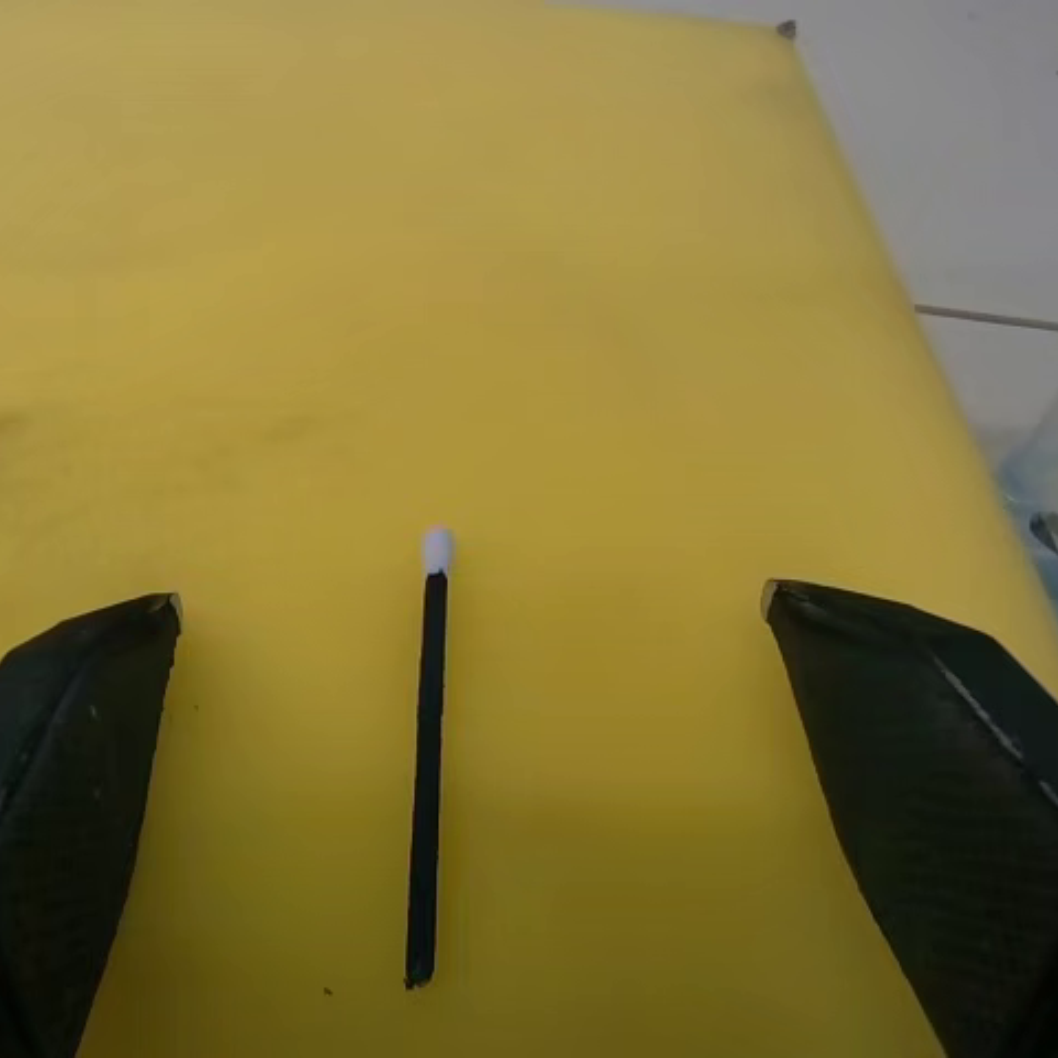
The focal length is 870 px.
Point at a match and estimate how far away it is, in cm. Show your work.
Position in the image: (426, 757)
Edges: (420, 986), (438, 528)
Apparent span = √((438 − 420)² + (986 − 528)²) = 458 px
Physical span ≈ 5.1 cm
Distance = focal length × physical span / apparent span = 870 × 5.1 / 458 = 9.7 cm
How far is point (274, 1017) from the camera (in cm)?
7.9
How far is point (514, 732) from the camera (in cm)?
9.7
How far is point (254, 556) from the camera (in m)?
0.110
